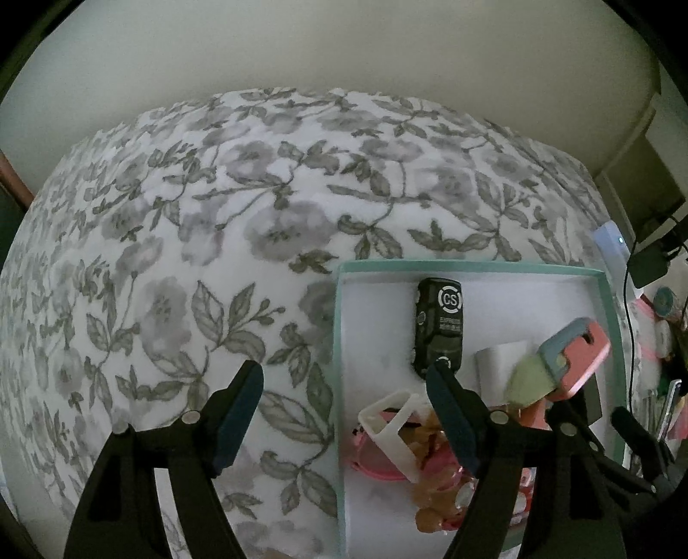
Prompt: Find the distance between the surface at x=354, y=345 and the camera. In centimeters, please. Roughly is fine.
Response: About 18 cm.

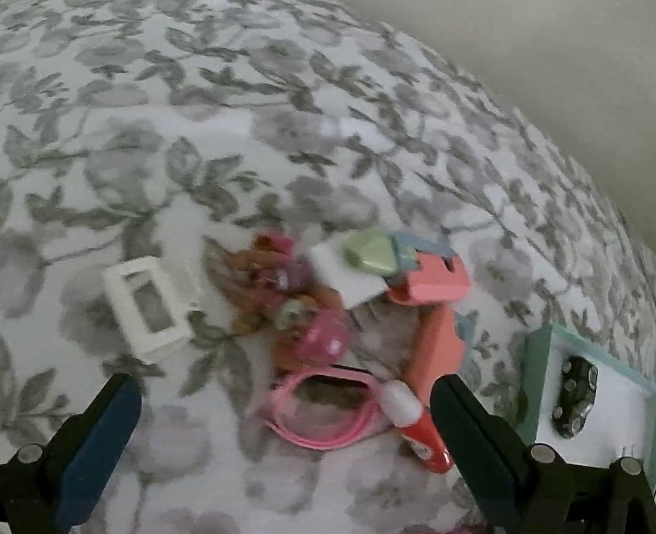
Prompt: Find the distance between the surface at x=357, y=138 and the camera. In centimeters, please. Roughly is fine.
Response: About 29 cm.

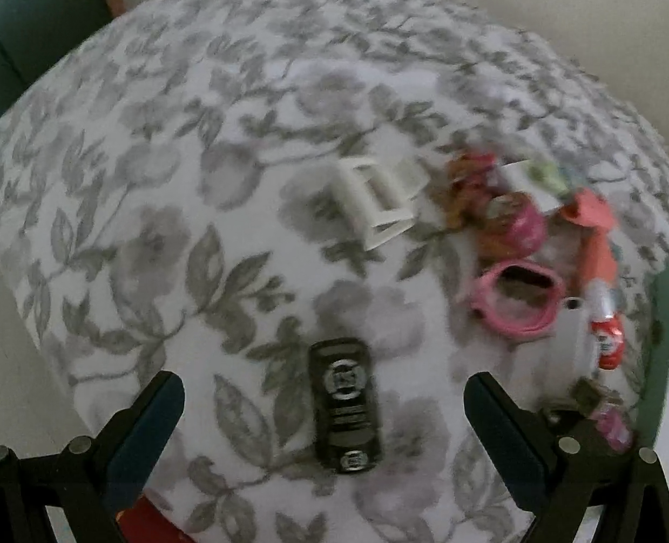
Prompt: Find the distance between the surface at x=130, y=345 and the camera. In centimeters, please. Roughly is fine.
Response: About 20 cm.

